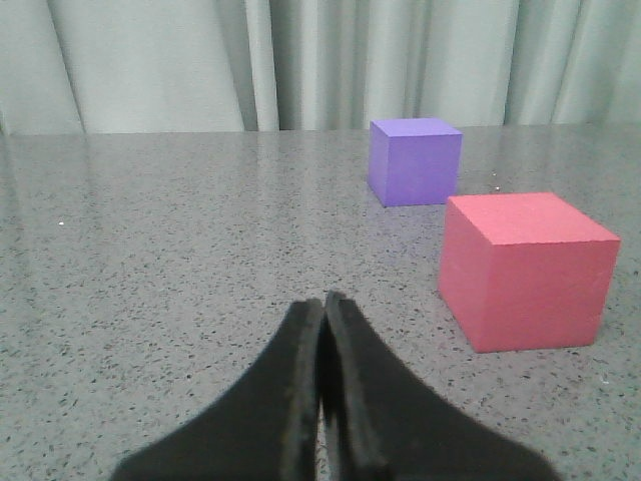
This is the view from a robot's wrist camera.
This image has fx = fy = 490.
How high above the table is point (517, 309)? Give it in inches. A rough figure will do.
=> Roughly 1 in.
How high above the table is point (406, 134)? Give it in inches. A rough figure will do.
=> Roughly 2 in.
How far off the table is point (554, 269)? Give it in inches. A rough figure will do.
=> Roughly 2 in.
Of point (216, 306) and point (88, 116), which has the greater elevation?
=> Point (88, 116).
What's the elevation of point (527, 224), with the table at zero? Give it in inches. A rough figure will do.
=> Roughly 2 in.
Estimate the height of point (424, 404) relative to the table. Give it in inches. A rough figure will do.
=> Roughly 4 in.
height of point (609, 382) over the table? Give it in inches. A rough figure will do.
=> Roughly 0 in.
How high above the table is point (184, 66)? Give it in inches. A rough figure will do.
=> Roughly 3 in.
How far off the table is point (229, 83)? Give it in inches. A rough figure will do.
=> Roughly 2 in.
